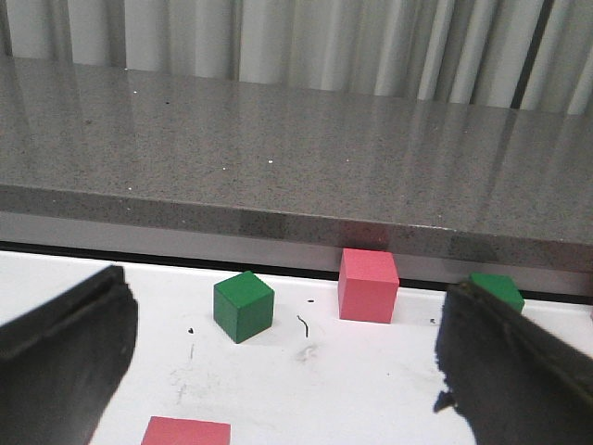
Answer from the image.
If I put my fingers on the left side of the pink cube at <369, 280>, from the camera's view, are they between the pink cube at <369, 280> and the green cube at <244, 298>?
=> yes
From the camera's view, does putting your hand on the right side of the green cube at <244, 298> and pushing move the green cube at <244, 298> toward the pink cube at <369, 280>?
=> no
